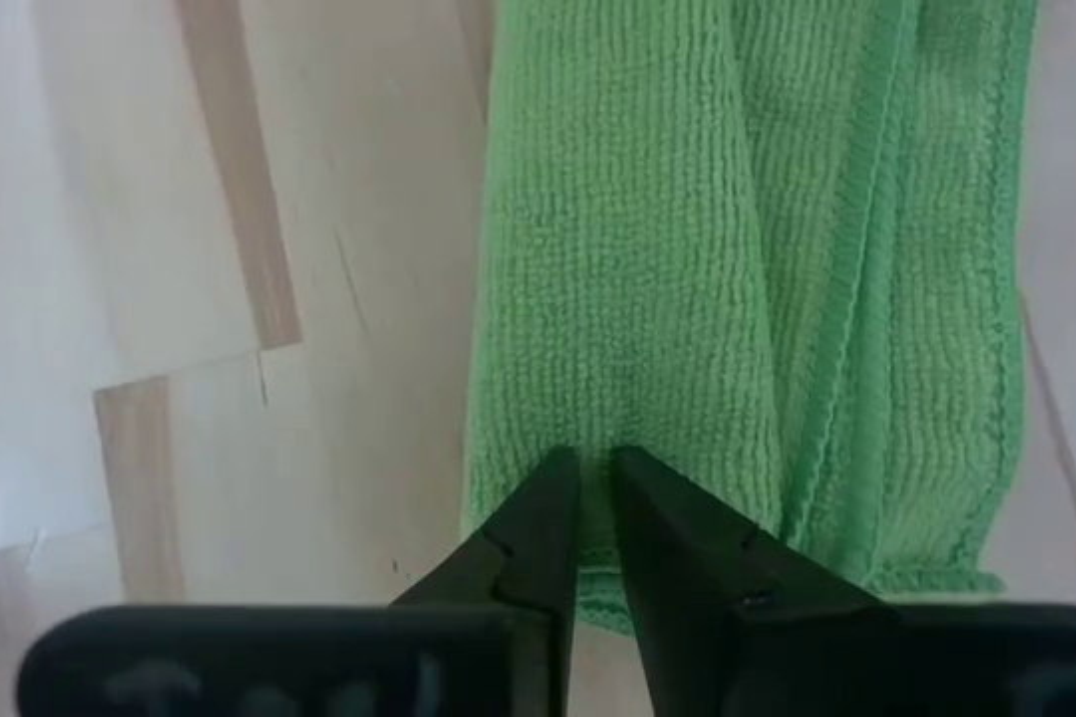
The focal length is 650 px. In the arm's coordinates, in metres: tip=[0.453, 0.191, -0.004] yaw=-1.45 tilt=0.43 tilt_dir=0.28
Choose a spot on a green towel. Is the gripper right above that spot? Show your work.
Green towel: at (746, 317)
Where the gripper would land: (596, 470)
Error right in the image ≈ 0.024 m
Error up in the image ≈ 0.026 m
Image right, in the arm's axes = (cos(yaw), sin(yaw)) = (cos(-1.45), sin(-1.45)) = (0.121, -0.993)
Image up, in the arm's axes = (-sin(yaw), cos(yaw)) = (0.993, 0.121)
Move = error right × image right + error up × image up = 0.024 × (0.121, -0.993) + 0.026 × (0.993, 0.121) = (0.029, -0.021) m
New position = tip + move = (0.453, 0.191) + (0.029, -0.021) = (0.482, 0.170) m
Distance to move = √(0.029² + (-0.021)²) = 0.036 m
Lined up (within 0.02 m)? 0.036 ≥ 0.02, so no
